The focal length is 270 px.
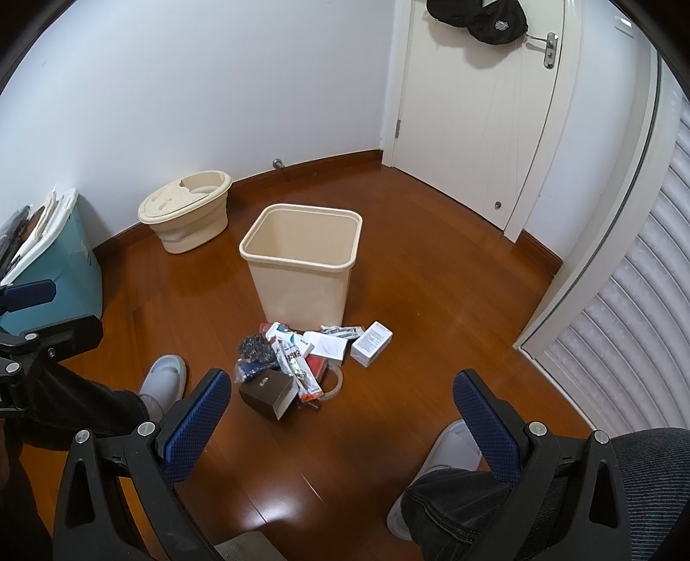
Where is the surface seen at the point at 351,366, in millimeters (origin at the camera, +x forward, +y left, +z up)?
(634, -21, -175)

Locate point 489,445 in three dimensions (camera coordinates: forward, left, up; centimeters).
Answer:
(7.7, -5.5, -5.6)

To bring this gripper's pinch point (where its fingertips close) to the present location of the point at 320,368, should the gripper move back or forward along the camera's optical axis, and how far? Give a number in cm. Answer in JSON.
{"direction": "forward", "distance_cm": 43.9}

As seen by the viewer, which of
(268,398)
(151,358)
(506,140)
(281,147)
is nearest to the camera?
(268,398)

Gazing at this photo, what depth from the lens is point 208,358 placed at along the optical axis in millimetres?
613

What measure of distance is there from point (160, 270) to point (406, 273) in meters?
0.875

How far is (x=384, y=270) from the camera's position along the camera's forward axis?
0.869 meters

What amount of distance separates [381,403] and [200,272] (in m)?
0.692

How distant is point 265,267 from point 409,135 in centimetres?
122.6

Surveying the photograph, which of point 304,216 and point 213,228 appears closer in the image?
point 304,216

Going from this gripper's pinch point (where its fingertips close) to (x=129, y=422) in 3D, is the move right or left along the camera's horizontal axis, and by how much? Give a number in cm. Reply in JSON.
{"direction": "left", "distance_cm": 37.4}

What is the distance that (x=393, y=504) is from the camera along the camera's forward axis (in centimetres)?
41.4

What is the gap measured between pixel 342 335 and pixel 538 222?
3.302 feet

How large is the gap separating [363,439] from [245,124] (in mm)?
1214

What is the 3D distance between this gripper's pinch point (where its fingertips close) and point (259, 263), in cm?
43.8

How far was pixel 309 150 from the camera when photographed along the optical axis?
1.219 metres

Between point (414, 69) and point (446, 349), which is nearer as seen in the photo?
point (446, 349)

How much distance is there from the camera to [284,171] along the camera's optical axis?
1200mm

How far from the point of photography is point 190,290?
757 millimetres

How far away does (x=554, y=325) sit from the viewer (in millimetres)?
544

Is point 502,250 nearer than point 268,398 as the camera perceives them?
No

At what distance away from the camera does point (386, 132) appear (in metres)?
1.364

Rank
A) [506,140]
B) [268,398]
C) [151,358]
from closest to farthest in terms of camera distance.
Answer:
1. [268,398]
2. [151,358]
3. [506,140]

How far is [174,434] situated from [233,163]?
4.014ft

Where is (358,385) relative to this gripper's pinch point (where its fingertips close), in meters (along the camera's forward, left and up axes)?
(0.472, -0.035, -0.178)

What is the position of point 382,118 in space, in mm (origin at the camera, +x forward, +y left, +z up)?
(1315, -232, 1030)

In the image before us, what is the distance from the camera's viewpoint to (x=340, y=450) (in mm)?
496
